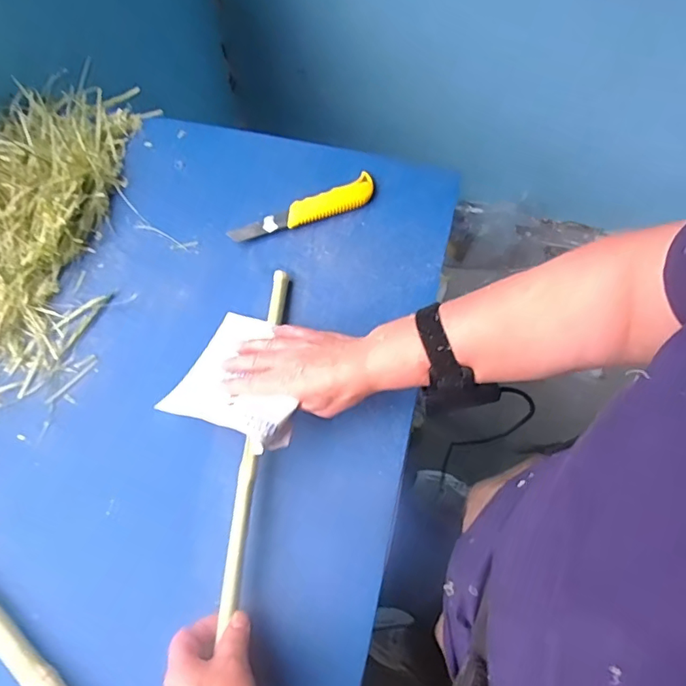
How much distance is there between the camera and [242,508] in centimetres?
49.1

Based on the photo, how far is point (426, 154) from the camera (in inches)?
59.13

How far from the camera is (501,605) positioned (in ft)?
0.97

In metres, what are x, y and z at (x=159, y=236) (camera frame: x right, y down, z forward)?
(-0.222, -0.129, 0.628)

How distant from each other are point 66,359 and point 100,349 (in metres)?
0.04

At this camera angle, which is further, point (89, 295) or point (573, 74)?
point (573, 74)

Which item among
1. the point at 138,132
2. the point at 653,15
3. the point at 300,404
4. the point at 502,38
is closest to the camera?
the point at 300,404

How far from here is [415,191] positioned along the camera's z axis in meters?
0.67

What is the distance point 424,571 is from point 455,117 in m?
1.13

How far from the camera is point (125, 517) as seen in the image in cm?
50.8

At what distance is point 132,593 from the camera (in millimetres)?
481

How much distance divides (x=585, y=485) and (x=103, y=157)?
645 mm

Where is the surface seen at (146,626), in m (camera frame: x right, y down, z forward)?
(-0.179, 0.258, 0.471)

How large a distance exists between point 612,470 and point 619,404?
35 mm

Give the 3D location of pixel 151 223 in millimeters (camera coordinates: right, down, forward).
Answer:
(-235, -147, 635)

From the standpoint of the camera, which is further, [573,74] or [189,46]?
[189,46]

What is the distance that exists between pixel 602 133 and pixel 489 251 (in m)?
0.46

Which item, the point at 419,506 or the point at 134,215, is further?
the point at 419,506

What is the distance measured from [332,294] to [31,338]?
1.110ft

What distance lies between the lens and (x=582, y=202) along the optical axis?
1.55 metres

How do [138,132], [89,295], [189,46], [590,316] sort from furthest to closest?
[189,46], [138,132], [89,295], [590,316]

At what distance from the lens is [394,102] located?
4.466 feet

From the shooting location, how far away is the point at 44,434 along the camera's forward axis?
0.54 m
